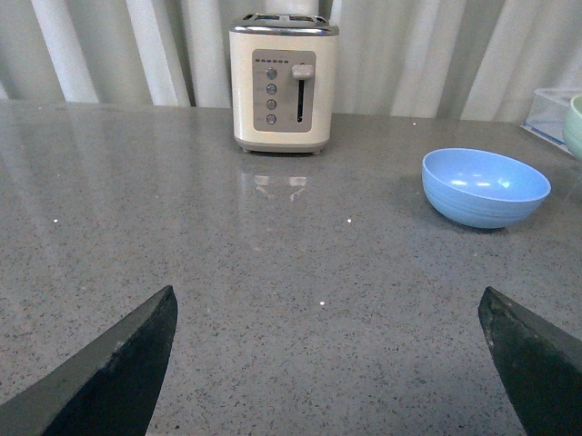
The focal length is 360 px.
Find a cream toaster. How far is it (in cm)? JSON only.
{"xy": [284, 54], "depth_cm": 47.2}
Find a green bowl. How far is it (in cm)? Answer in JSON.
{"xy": [573, 123], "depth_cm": 40.7}
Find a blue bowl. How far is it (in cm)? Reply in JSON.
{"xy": [502, 202], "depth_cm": 35.0}
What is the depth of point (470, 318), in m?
0.293
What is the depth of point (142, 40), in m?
0.712
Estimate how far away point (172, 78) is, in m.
0.744
